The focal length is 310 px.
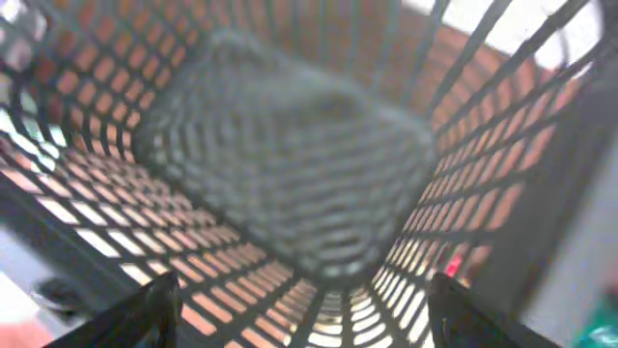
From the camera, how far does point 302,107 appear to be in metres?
0.42

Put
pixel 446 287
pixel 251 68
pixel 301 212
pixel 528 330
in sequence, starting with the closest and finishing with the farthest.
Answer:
pixel 528 330
pixel 446 287
pixel 301 212
pixel 251 68

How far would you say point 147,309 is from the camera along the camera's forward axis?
7.5 cm

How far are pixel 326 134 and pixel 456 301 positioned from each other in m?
0.34

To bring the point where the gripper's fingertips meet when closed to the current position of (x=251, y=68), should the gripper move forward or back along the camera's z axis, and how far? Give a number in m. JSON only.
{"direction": "forward", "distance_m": 0.335}

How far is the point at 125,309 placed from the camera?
6.9cm

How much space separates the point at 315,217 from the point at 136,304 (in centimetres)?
31.6

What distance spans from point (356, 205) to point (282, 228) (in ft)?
0.31

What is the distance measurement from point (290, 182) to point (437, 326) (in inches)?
12.45

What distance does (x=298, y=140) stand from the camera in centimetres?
40.9

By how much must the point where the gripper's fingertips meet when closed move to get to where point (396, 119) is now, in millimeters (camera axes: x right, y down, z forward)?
(115, -103, 303)

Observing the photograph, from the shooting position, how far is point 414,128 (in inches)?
15.47

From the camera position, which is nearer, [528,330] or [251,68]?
[528,330]

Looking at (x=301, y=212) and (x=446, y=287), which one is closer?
(x=446, y=287)

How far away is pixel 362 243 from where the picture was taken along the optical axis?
36.9 centimetres

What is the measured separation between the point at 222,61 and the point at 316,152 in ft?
0.59

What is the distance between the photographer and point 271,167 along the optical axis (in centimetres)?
40.5

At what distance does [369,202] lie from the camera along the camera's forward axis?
380 mm

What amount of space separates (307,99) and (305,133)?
0.159ft

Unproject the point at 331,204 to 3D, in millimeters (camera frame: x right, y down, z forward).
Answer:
(31, 38, 384)

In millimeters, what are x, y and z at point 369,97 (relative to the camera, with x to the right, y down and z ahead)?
(82, -98, 406)

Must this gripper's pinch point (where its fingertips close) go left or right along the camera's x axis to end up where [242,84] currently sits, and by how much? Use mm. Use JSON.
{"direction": "left", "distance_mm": 88}

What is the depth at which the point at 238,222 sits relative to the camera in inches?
15.35

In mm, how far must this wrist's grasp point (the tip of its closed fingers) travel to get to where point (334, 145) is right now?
317

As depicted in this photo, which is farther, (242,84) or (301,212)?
(242,84)

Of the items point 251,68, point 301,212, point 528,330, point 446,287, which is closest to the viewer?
point 528,330

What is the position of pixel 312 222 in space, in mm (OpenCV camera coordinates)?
(7, 60, 382)
